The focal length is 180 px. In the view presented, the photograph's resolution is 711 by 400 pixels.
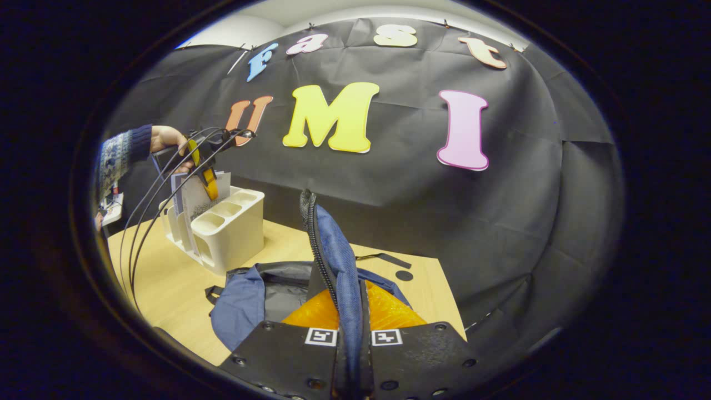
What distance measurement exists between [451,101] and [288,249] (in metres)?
0.751

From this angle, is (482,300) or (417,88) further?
(482,300)

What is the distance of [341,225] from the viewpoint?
2.079ft

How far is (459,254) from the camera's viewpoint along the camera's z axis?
54.3 cm

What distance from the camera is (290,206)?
26.47 inches

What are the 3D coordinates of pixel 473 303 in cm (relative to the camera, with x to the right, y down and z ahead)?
(48.5, 39.5, 52.9)

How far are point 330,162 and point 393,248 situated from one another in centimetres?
39.9

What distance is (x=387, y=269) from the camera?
532 millimetres

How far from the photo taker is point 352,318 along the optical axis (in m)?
0.085

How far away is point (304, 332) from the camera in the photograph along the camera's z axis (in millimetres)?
65

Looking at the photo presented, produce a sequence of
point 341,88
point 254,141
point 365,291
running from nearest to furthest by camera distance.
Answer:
1. point 365,291
2. point 341,88
3. point 254,141

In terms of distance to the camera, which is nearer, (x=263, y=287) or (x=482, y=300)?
(x=263, y=287)

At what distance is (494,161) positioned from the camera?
407 mm

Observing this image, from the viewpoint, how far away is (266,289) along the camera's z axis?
335 mm

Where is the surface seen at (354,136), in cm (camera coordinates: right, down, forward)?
(0.5, -29.5, 53.7)

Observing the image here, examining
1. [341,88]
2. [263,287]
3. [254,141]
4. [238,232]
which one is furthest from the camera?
[254,141]

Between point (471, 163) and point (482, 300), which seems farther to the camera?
point (482, 300)

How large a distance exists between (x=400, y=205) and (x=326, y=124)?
402mm

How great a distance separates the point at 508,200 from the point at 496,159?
15.4 cm

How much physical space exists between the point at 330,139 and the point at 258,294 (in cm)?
55.8

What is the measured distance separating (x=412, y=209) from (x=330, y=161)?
0.321 metres

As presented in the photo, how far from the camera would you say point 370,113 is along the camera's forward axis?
0.502 metres

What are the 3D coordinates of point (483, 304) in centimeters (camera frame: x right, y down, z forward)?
(53.1, 40.3, 51.1)
